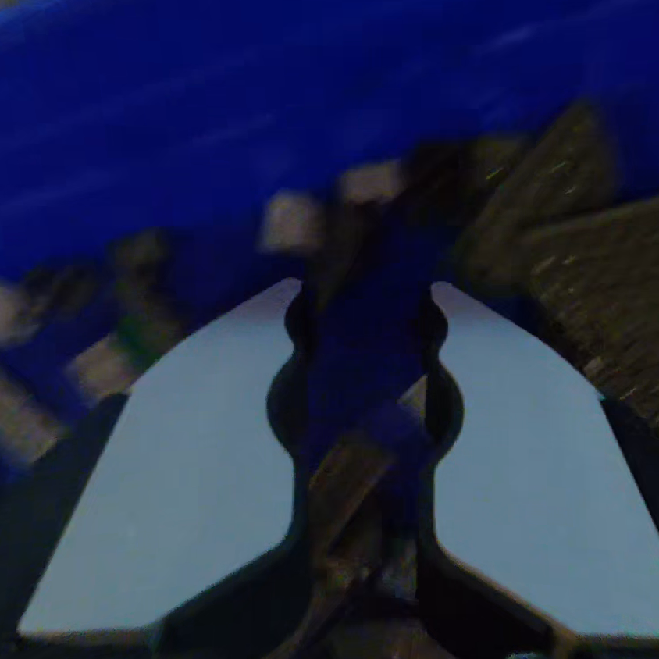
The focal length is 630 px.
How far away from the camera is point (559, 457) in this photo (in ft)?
0.267

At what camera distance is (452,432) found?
0.098m

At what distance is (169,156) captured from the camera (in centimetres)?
14.5

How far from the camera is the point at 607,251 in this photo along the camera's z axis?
165 millimetres

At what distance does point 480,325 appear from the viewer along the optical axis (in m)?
0.110

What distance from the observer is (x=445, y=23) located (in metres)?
0.118

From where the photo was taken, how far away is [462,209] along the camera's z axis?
0.574 ft
